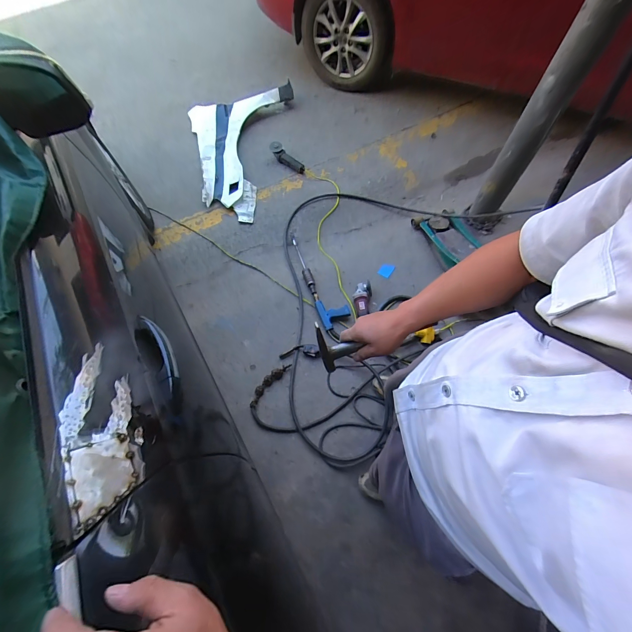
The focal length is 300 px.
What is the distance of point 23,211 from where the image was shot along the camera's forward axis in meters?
0.539

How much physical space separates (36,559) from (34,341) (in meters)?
0.296

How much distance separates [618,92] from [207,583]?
1697 millimetres

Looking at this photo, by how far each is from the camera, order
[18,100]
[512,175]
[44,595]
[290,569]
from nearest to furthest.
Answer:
1. [44,595]
2. [18,100]
3. [290,569]
4. [512,175]

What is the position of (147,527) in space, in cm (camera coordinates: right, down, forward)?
(-42.9, 53.9, 76.2)

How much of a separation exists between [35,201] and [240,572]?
1003 mm

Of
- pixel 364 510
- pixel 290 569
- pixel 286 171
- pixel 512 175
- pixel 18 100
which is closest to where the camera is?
pixel 18 100

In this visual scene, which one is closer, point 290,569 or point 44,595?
point 44,595

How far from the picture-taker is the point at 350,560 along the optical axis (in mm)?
1091

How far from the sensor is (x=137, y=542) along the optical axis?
0.734 m

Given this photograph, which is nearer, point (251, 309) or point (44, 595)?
point (44, 595)

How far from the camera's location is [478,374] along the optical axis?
0.306 m

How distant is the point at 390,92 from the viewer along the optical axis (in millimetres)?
2165

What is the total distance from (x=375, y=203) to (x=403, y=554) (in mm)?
1707

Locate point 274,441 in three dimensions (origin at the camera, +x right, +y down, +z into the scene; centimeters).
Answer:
(-17.3, 51.9, 123.8)

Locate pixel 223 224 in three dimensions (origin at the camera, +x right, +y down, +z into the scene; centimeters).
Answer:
(-53.1, -52.8, 171.8)

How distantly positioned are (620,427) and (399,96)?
8.662 ft

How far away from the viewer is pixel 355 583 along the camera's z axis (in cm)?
106.5

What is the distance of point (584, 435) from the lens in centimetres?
19.8

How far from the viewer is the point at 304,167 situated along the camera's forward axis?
186.1 cm

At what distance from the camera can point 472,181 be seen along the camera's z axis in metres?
1.895

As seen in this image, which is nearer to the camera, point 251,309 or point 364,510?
point 364,510

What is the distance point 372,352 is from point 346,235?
1298mm
